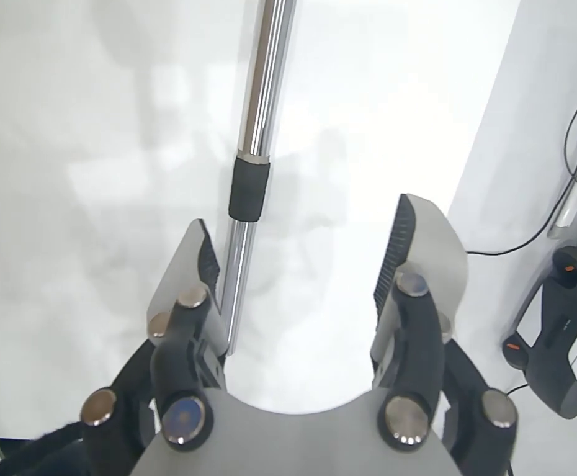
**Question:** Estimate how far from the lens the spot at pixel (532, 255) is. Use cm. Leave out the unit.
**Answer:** 101.1

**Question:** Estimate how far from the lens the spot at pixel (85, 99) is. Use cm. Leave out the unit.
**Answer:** 14.1

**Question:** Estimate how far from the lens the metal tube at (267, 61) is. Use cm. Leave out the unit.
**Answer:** 13.1

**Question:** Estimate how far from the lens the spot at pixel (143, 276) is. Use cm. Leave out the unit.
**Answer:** 19.0

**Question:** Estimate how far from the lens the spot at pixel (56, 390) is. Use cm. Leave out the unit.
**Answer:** 21.9

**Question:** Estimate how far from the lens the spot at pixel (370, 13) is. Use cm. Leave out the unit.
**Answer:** 13.7

